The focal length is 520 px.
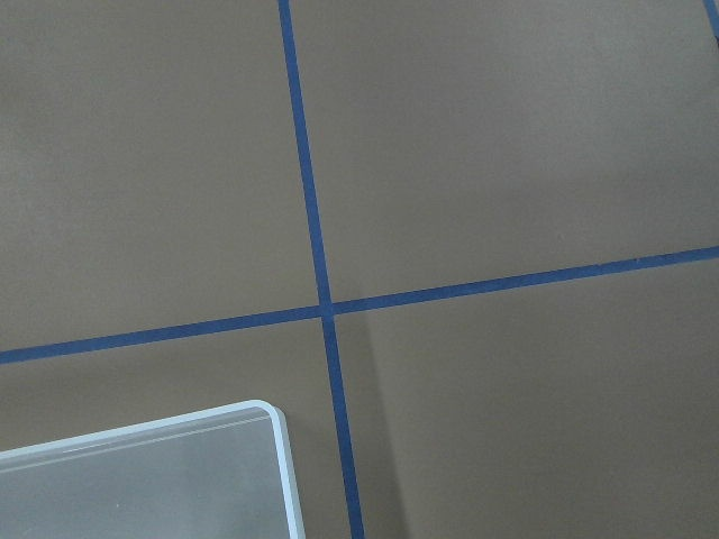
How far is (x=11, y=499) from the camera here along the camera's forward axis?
0.392 m

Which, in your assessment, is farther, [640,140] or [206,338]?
[640,140]

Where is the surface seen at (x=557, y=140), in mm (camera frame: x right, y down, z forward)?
(174, -116, 461)

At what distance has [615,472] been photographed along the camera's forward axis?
0.408 meters

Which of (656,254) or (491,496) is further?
(656,254)

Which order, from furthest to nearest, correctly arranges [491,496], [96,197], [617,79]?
[617,79]
[96,197]
[491,496]

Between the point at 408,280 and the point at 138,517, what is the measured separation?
0.276 m

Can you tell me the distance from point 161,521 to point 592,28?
0.559 meters

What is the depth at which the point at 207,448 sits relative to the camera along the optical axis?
0.403 m

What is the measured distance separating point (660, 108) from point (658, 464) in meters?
0.307

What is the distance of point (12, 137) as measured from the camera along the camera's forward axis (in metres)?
0.448

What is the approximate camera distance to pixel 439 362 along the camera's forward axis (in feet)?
1.383

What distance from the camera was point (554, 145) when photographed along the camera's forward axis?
1.508 feet

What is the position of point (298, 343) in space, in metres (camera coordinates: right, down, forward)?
(-0.050, 0.057, 0.422)

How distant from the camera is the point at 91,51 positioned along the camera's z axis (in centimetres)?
46.6

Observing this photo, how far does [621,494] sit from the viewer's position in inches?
15.94

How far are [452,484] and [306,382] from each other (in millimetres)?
138

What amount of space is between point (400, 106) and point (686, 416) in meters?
0.350

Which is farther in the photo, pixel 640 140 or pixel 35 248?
pixel 640 140

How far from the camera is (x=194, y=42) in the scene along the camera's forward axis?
0.470 metres

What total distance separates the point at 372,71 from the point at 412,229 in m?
0.151

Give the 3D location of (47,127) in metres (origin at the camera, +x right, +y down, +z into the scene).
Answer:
(-0.270, -0.126, 0.451)

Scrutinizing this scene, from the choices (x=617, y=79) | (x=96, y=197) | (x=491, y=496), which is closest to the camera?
(x=491, y=496)
